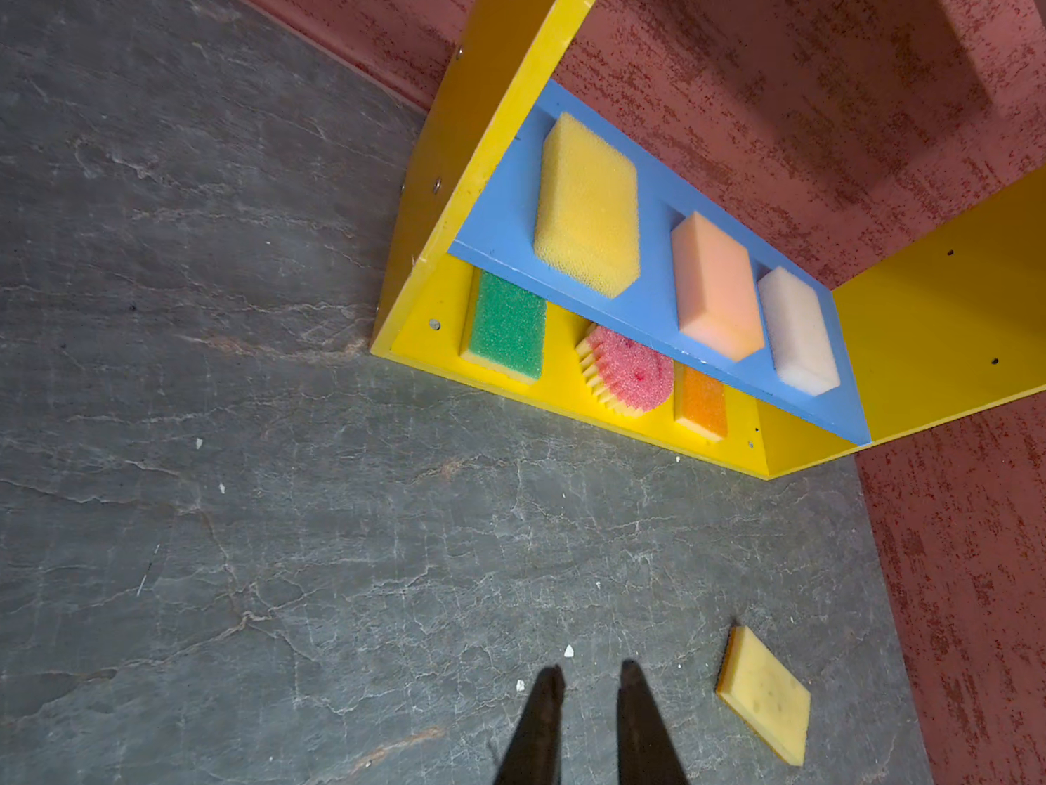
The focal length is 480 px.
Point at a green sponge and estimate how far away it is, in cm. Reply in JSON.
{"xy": [504, 323], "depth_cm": 41.7}
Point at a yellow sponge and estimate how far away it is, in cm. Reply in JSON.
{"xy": [589, 177], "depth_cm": 32.5}
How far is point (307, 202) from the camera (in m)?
0.380
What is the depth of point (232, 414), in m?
0.301
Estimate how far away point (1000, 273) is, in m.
0.470
